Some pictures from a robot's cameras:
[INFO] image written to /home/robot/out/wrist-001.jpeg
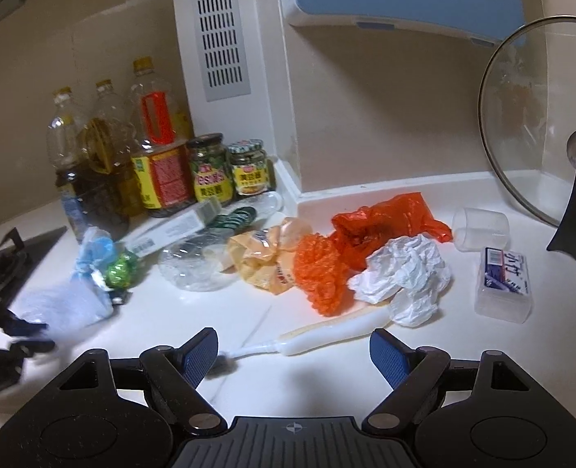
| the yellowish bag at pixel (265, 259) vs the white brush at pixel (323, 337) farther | The yellowish bag |
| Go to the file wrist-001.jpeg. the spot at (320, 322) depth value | 0.247 metres |
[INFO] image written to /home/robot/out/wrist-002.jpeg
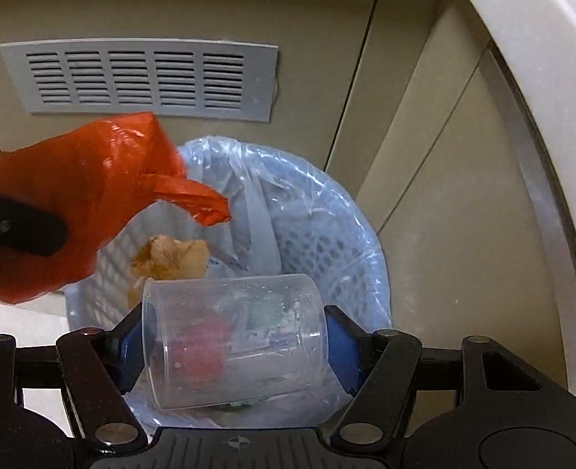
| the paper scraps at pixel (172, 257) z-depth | 0.343 metres |
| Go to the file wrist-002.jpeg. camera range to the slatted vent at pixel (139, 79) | 0.298 metres |
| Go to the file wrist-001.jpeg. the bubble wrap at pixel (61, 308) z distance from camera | 0.265 metres |
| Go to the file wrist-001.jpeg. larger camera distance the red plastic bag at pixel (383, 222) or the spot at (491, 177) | The spot at (491, 177) |
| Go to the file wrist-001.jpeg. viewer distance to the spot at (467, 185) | 0.396 metres |
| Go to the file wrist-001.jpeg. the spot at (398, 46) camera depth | 0.303 metres |
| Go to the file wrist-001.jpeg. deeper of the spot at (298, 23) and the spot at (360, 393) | The spot at (298, 23) |
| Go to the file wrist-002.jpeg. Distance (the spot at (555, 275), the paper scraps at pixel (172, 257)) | 0.289 metres |
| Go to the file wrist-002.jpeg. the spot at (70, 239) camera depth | 0.164 metres |
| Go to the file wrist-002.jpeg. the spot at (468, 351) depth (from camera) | 0.086 metres |
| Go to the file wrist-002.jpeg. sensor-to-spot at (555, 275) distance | 0.133 metres |
